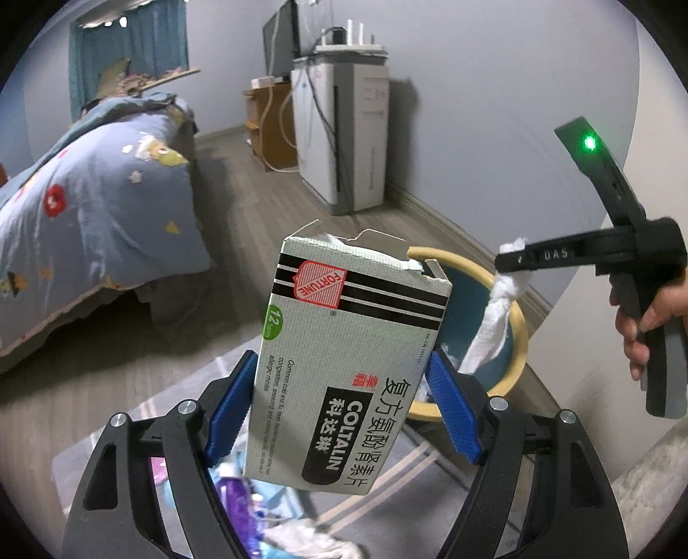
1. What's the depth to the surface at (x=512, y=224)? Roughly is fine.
605 mm
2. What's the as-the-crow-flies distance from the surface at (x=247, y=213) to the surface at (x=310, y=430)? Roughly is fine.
1081 mm
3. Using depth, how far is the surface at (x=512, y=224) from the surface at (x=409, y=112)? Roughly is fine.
528 mm
